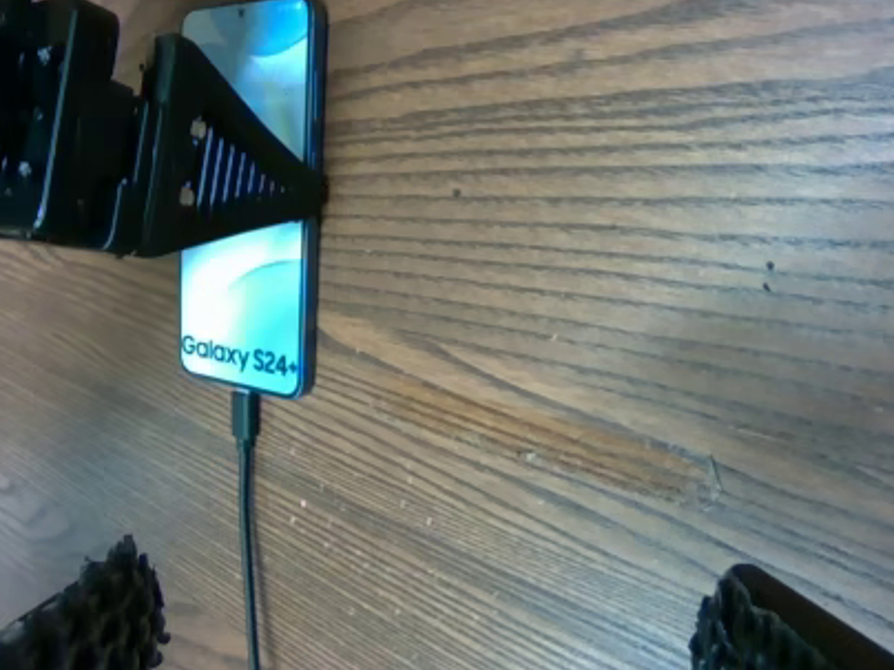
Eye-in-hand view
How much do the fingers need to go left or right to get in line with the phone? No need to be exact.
Left by 85 mm.
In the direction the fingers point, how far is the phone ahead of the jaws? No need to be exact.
About 209 mm.
